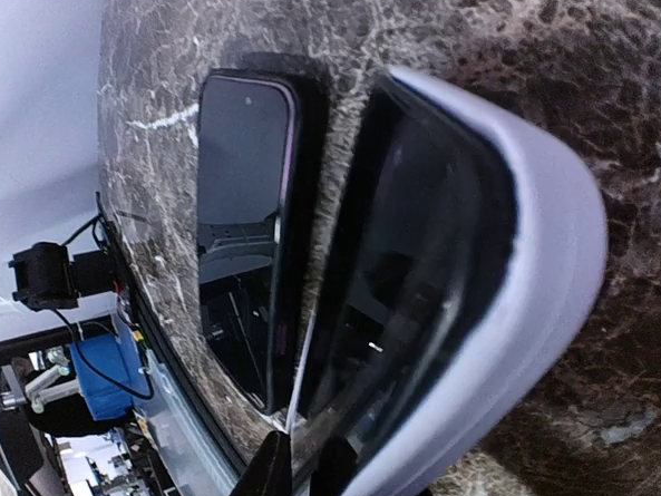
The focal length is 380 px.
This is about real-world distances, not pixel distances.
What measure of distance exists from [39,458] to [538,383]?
1.240 meters

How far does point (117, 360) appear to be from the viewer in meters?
0.715

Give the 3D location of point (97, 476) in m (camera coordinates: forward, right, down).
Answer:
(2.533, -2.071, 2.023)

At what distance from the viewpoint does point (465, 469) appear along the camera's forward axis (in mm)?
97

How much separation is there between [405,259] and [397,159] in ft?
0.078

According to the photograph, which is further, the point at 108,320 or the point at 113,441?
the point at 113,441

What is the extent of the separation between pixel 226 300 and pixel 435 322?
0.115m

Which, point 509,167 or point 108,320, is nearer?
point 509,167

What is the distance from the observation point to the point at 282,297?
0.138 m

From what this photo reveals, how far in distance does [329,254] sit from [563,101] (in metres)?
0.080

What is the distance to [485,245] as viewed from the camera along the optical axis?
0.064 metres

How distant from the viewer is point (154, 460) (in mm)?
693

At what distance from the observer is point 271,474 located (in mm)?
73

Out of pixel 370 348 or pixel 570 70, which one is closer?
pixel 570 70

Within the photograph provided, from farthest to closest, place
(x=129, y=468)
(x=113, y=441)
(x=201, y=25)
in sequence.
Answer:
(x=113, y=441)
(x=129, y=468)
(x=201, y=25)

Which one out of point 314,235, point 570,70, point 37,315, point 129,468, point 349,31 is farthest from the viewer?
point 129,468

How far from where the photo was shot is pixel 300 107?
4.27 inches

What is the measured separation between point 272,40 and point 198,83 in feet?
0.251

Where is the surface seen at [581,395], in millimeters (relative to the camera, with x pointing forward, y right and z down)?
(69, 57, 33)

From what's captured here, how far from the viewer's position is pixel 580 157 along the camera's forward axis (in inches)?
2.48

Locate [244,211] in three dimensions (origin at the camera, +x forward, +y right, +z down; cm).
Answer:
(14.0, -3.2, -1.4)

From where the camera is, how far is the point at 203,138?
158 millimetres

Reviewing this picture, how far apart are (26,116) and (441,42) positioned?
2.238 ft
